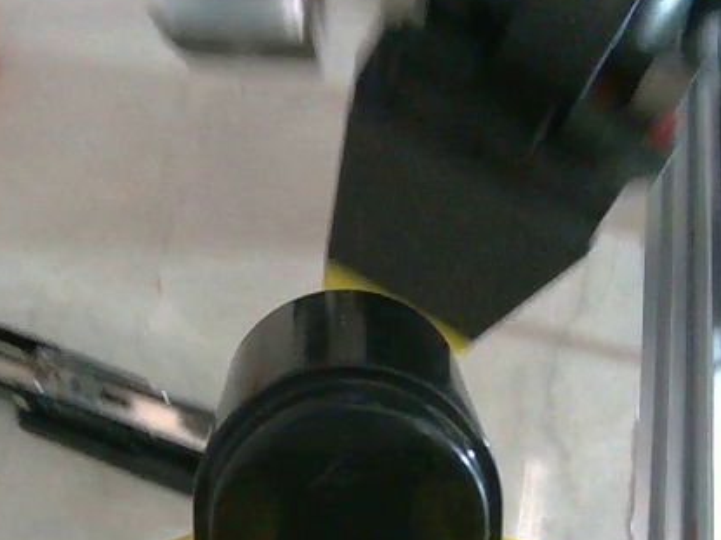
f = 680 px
Let me check the distance from point (621, 98) to point (485, 233). Measure in mm. Tell me briefly.
Point (621, 98) and point (485, 233) are 39 millimetres apart.
In this picture, how far from the camera is point (92, 13), in mm? Answer in a sentence.
From the look of it, point (92, 13) is 392 millimetres from the camera.
Between point (661, 124) and point (92, 13), how far is it, in mm? Tell me briefly.
Point (92, 13) and point (661, 124) are 349 millimetres apart.
farther from camera: point (577, 125) or point (44, 322)? Answer in a sentence.
Of point (577, 125) and point (44, 322), the one farther from the camera is point (44, 322).
Tell me: point (661, 124) or point (235, 14), which is nearer the camera? Answer in a sentence.
Comparing point (661, 124) and point (235, 14), the smaller distance from the camera belongs to point (661, 124).
Tell me the distance between the camera and point (621, 98). Measure in mm. Answer in a sentence.
From the viewpoint of this photo, point (621, 98) is 142 millimetres away.
How far is point (485, 233) from me, looking through this camera, in mm? Tell me briefly.
Point (485, 233) sits 141 millimetres from the camera.
